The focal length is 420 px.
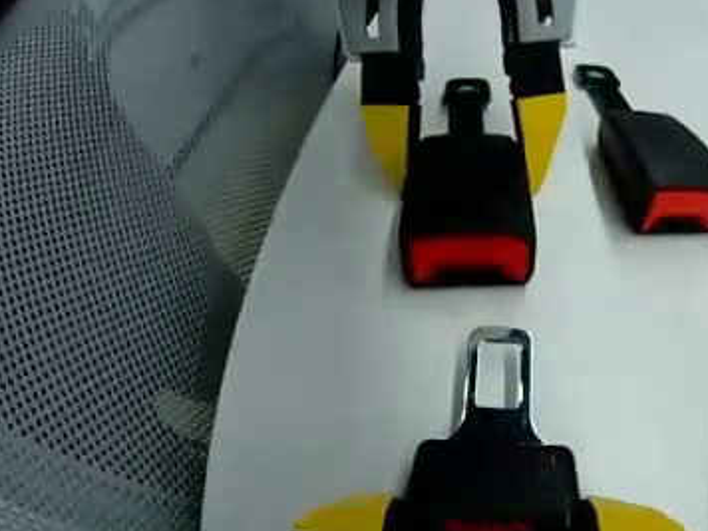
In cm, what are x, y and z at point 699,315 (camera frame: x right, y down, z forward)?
(13.9, 1.9, 13.0)

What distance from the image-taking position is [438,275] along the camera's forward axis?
0.532 ft

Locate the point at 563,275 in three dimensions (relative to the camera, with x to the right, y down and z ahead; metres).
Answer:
(0.085, 0.003, 0.158)

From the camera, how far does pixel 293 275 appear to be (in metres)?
0.193

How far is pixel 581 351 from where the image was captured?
13.8cm

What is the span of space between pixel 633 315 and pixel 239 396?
0.535ft

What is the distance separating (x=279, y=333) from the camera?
0.580ft

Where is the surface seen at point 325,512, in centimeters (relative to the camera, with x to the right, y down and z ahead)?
(-1.0, 5.8, 9.0)

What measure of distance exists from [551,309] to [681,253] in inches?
2.85

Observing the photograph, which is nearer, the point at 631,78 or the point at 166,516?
the point at 166,516

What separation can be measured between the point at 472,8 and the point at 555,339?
0.348 meters

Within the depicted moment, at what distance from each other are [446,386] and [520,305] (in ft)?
0.145

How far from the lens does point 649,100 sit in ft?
0.715

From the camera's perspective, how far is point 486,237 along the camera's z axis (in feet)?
0.481

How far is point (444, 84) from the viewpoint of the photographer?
26.3 cm

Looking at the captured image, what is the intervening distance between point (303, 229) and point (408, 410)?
10.4 cm

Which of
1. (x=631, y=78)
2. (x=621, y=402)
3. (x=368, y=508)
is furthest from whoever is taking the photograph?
(x=631, y=78)

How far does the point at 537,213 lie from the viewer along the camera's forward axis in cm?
18.0

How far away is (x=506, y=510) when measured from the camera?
0.092 meters

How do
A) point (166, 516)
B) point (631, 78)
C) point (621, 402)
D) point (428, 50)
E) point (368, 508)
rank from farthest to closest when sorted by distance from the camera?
point (428, 50)
point (631, 78)
point (166, 516)
point (621, 402)
point (368, 508)

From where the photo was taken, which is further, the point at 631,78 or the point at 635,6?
the point at 635,6

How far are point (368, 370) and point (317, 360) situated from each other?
2.2 centimetres

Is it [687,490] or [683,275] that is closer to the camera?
[687,490]
